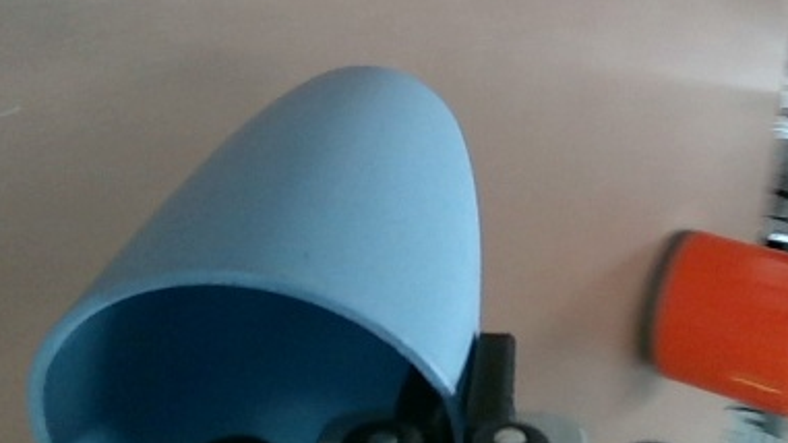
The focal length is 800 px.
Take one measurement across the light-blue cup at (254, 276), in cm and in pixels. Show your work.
Actual size ≈ 7.4 cm
Edges: (74, 305), (479, 242)
Size in the image = √((479 - 74)² + (305 - 242)²) = 410 px
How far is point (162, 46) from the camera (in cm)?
34.3
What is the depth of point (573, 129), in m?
0.686
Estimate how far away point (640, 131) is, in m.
0.811
